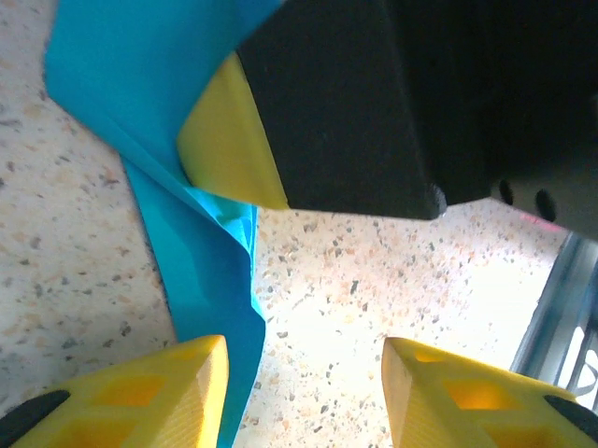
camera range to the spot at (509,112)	71mm
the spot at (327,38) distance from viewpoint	71mm
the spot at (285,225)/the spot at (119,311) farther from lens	the spot at (285,225)
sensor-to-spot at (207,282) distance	107mm
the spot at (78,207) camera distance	93mm
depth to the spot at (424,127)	77mm
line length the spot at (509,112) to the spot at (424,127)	16mm
